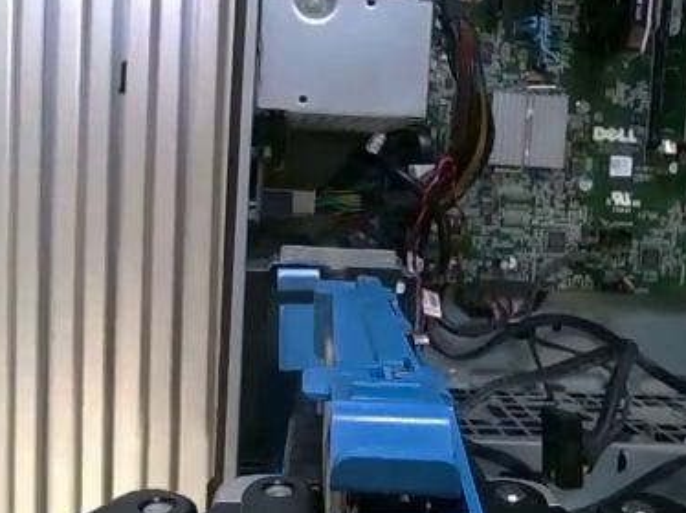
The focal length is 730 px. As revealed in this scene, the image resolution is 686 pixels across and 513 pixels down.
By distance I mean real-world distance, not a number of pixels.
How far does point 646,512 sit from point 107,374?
1.288ft

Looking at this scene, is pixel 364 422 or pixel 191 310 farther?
pixel 191 310

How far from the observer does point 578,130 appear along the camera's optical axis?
0.43 meters

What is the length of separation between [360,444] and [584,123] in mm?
359

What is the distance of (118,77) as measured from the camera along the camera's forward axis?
42.7 centimetres

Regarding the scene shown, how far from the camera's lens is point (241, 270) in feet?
0.88

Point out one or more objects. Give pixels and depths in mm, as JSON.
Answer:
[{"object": "disk", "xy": [369, 414], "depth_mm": 118}]

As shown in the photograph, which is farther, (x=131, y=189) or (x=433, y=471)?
(x=131, y=189)

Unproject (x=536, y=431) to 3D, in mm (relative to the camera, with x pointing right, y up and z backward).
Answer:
(98, -89, -379)

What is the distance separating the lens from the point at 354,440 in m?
0.11

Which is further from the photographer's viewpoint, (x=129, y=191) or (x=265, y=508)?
(x=129, y=191)

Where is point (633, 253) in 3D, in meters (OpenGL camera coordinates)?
(0.173, 0.002, -0.440)

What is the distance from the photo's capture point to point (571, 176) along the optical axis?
16.93 inches

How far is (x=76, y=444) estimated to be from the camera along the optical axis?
17.78 inches

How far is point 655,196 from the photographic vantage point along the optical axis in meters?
0.44

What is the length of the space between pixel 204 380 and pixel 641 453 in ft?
0.81

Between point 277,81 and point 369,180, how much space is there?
11.4 cm

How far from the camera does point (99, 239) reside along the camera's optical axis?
43.7 cm
